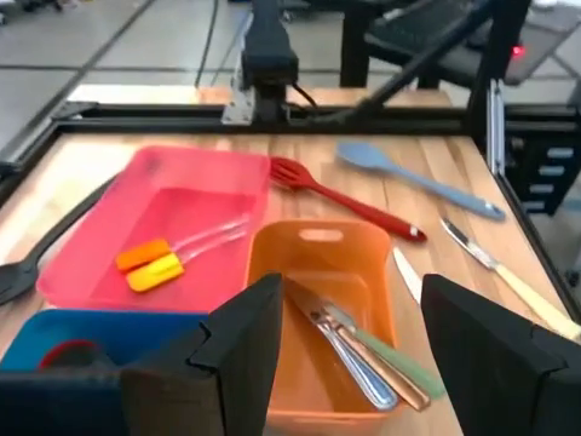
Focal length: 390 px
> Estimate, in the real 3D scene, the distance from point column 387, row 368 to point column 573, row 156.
Looks like 24.7 inches.
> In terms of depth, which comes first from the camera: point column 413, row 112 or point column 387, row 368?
Point column 387, row 368 is closer to the camera.
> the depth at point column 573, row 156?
Depth: 27.1 inches.
